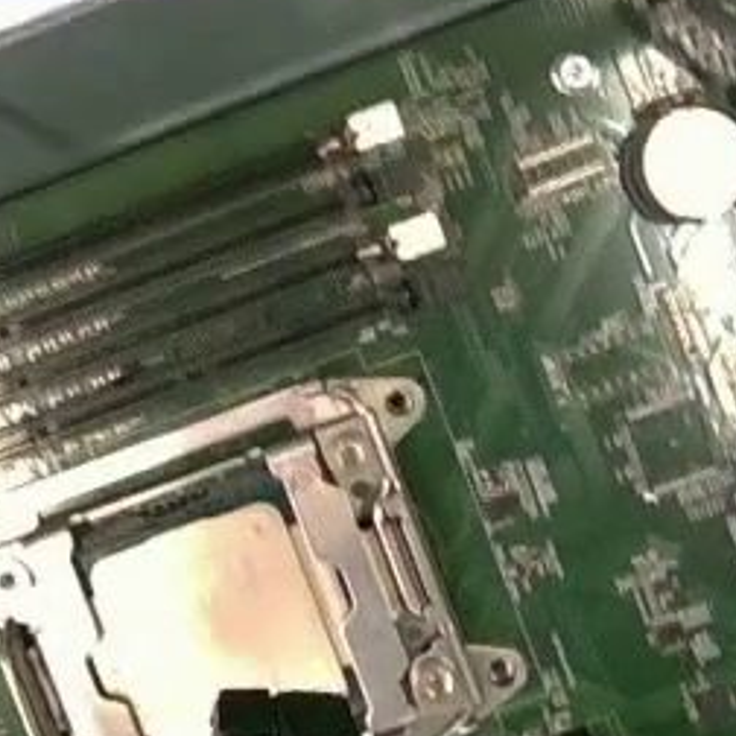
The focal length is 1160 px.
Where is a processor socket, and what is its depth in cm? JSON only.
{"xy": [240, 547], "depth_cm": 21.8}
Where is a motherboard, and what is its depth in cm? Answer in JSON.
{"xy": [480, 386], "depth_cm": 22.3}
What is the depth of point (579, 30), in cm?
21.9
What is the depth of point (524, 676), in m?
0.224
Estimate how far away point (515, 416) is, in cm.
22.3
